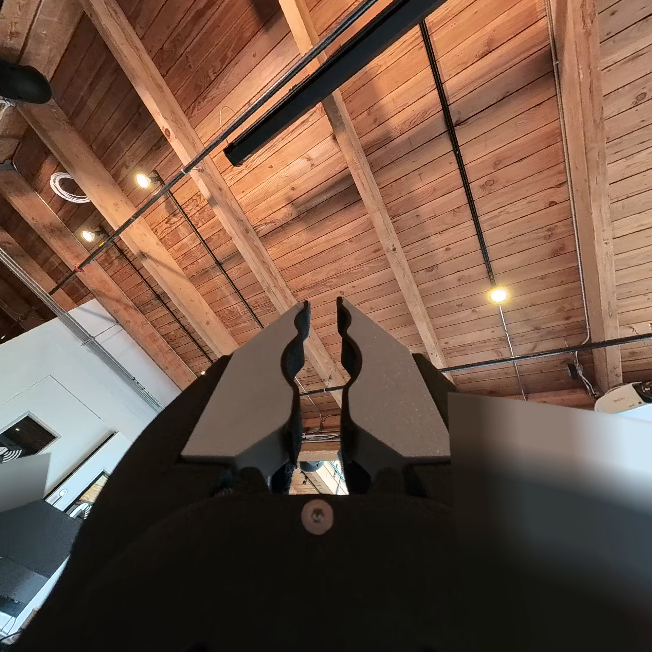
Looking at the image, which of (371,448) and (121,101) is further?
(121,101)

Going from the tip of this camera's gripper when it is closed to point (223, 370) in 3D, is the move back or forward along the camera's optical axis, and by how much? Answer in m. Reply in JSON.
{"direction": "back", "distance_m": 0.064}

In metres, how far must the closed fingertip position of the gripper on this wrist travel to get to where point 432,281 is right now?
2.546

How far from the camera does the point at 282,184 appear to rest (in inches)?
94.79

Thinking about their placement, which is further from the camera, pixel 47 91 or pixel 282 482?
pixel 47 91

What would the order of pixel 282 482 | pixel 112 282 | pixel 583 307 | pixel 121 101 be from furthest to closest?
pixel 112 282, pixel 121 101, pixel 583 307, pixel 282 482

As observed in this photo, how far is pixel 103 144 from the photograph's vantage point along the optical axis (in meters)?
2.743

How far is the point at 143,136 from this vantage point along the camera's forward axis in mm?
2571

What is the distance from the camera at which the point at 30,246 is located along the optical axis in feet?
13.032

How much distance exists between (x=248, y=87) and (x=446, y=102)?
4.803 feet

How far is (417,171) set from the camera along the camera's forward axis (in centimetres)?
205.0

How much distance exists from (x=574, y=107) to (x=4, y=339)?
24.264 ft

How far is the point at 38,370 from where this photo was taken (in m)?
3.445

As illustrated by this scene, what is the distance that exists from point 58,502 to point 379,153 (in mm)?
5059

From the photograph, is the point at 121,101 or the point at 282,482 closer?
the point at 282,482

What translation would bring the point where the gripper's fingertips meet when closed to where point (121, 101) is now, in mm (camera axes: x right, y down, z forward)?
(-1836, -2002, 2299)

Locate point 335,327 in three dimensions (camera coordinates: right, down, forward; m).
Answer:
(0.105, 0.013, 3.086)

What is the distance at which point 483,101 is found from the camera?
5.692 feet

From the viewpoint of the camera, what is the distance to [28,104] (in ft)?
8.098

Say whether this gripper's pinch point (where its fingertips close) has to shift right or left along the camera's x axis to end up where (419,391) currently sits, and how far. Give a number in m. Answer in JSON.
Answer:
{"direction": "right", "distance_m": 0.028}

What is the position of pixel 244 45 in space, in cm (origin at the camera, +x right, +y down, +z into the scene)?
(-58.5, -201.6, 196.7)

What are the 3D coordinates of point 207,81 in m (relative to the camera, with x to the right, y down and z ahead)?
(-0.935, -1.928, 2.156)

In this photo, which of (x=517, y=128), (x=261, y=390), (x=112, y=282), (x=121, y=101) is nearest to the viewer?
(x=261, y=390)

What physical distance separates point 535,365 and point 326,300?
2123mm

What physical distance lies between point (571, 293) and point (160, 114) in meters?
3.542

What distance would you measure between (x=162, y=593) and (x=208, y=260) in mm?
3454

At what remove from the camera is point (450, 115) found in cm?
179.4
